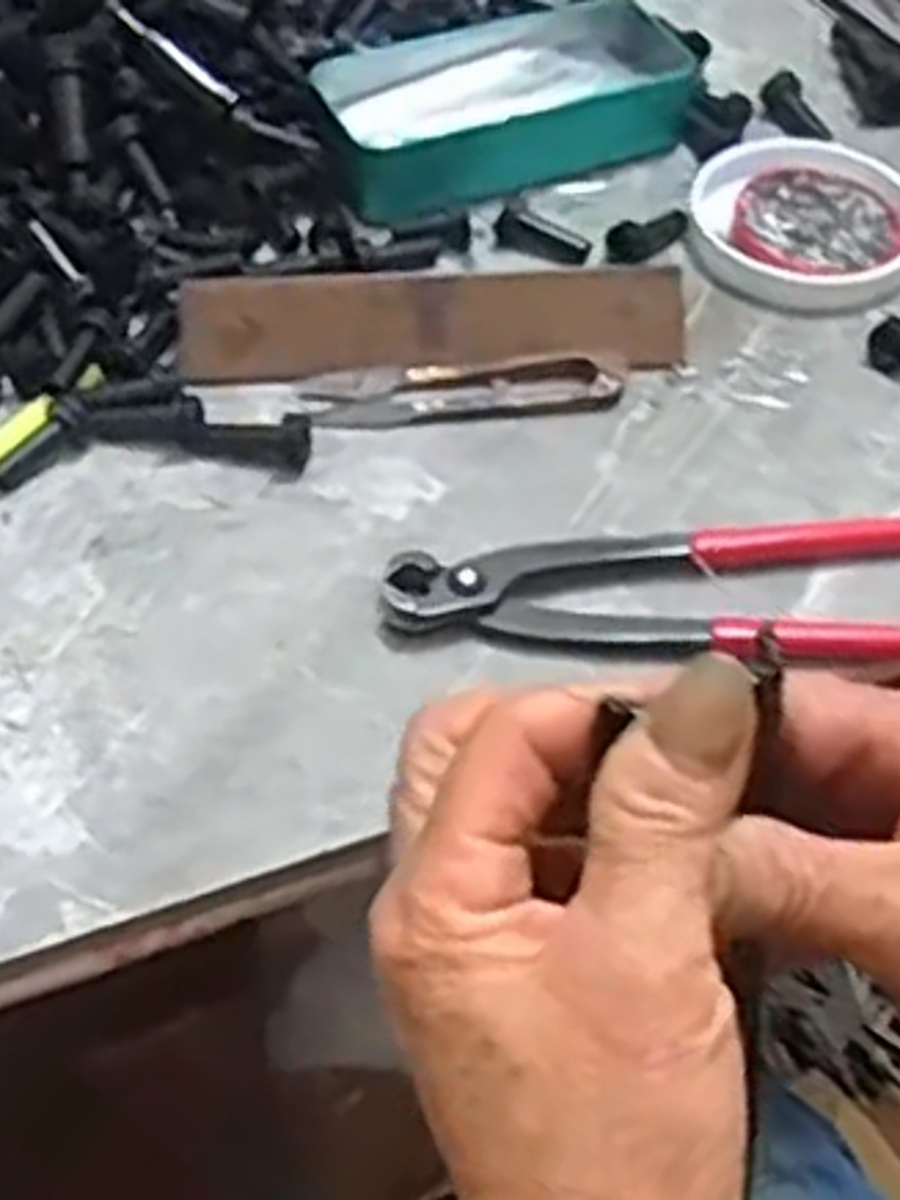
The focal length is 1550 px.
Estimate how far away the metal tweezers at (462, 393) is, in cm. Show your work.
Edge pixels: (304, 411), (625, 385)
Physical size parallel to the image plane ~ 11.4 cm
Size in pixels = sqrt((625 - 304)**2 + (411 - 385)**2) = 322 px
Distance = focal length * physical size / size in pixels = 1550 * 11.4 / 322 = 54.9 cm
